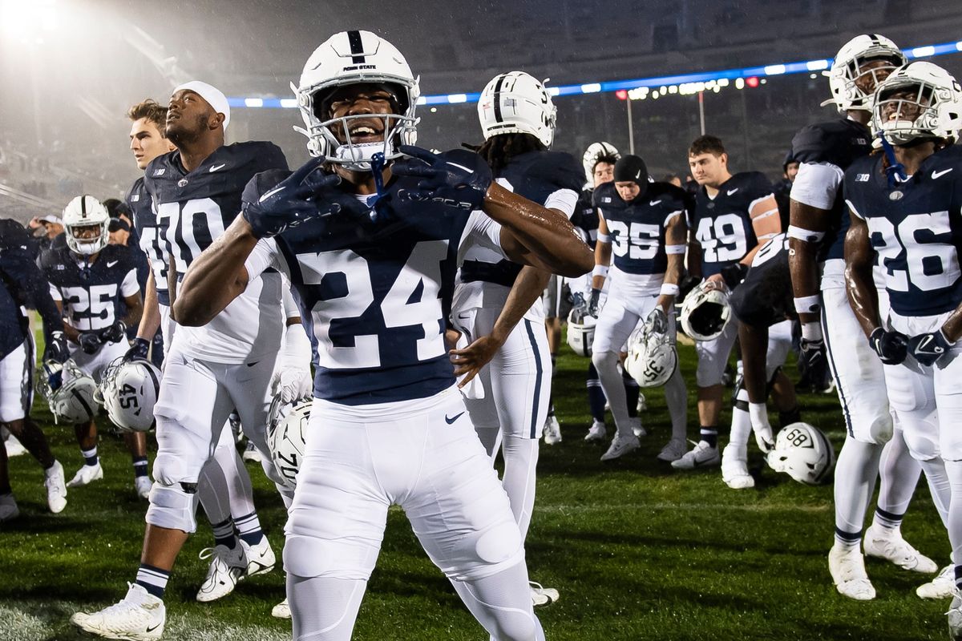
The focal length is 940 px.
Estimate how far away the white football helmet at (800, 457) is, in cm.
381.2
